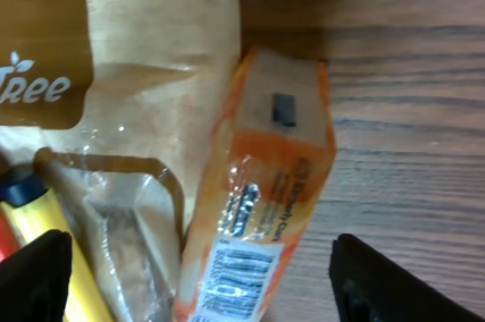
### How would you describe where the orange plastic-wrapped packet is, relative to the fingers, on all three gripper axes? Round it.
right by 1 cm, up by 4 cm, back by 1 cm

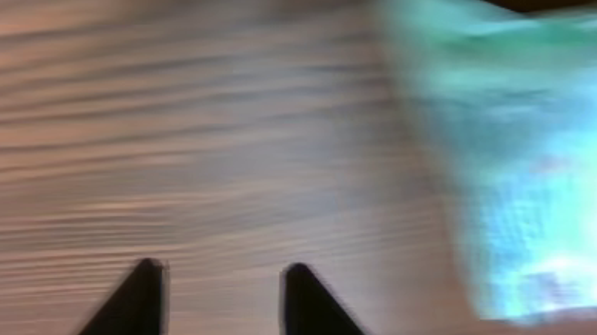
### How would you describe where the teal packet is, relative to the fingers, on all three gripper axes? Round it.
right by 8 cm, up by 2 cm, forward by 4 cm

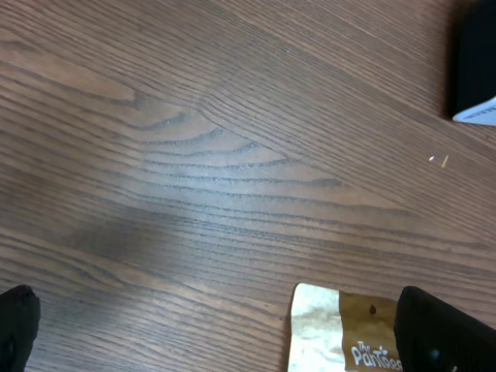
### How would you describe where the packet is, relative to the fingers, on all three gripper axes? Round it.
right by 11 cm, down by 16 cm, forward by 12 cm

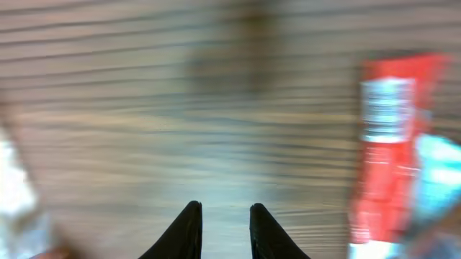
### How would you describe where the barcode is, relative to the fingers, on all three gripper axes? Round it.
right by 8 cm, up by 3 cm, forward by 4 cm

